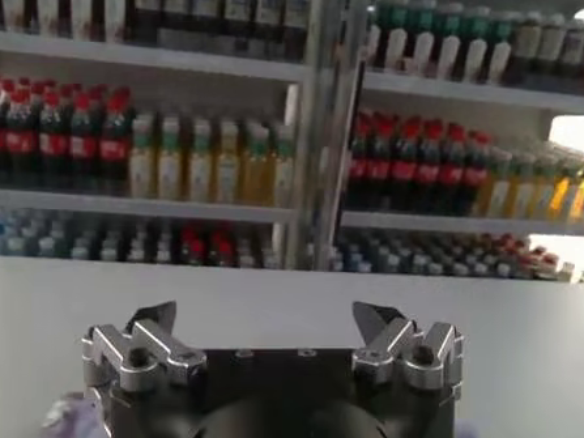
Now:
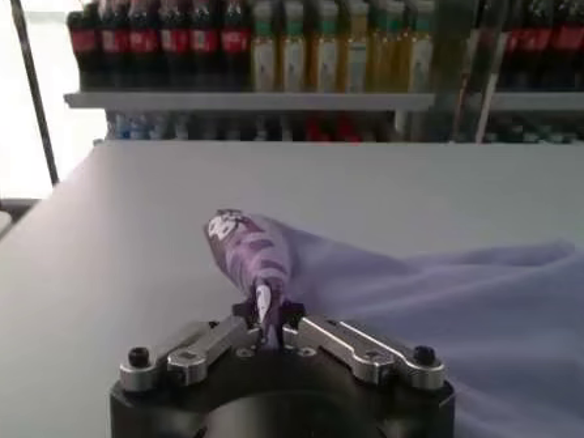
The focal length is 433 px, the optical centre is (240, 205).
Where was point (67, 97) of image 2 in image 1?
out of view
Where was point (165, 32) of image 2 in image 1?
[43, 135]
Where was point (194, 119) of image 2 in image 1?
[75, 216]
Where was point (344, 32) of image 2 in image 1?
[216, 149]
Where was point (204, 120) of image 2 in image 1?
[85, 218]
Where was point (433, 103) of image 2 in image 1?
[296, 218]
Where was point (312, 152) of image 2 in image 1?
[138, 274]
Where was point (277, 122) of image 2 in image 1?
[158, 224]
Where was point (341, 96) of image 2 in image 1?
[212, 206]
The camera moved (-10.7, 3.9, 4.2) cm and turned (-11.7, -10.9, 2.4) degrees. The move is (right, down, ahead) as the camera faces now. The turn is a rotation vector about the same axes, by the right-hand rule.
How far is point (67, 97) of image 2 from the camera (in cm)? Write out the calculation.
Same point in image 1: out of view, so can't triangulate
Estimated depth: about 106.2 cm
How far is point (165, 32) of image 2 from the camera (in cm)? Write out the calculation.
Same point in image 1: (43, 135)
Lens distortion: small
With the camera's turn undone = (43, 135) rotated by (11.7, 10.9, -2.4) degrees = (124, 54)
Shift in x = 124 - 165 = -41 px
Pixels from centre = 124 - 240 = -116 px
Depth = (focal length * move right - pixels from centre * move ahead) / shift = (433 * (-10.7) - (-116) * 4.2) / (-41) = (-4633.1 - (-487.2)) / (-41) = -4145.9 / (-41) = 101.1 cm
